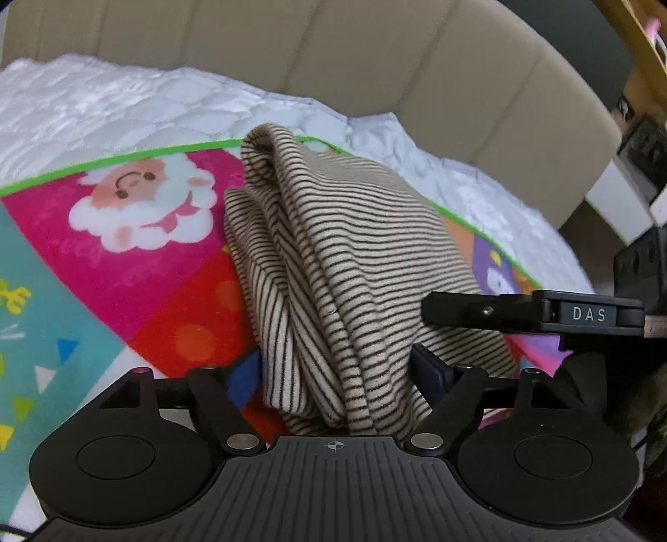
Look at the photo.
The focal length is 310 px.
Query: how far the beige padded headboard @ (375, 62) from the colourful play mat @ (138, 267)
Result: approx. 0.441 m
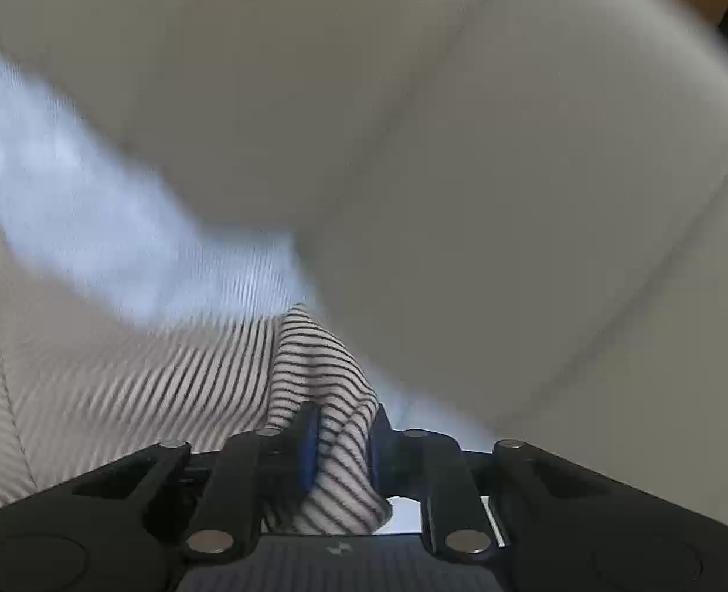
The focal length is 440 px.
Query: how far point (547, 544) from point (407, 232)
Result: approx. 0.248 m
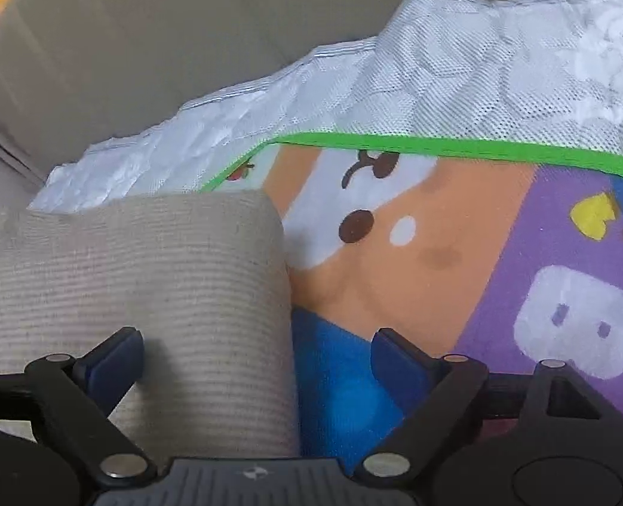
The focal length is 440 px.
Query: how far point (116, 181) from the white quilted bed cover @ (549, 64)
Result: approx. 0.509 m
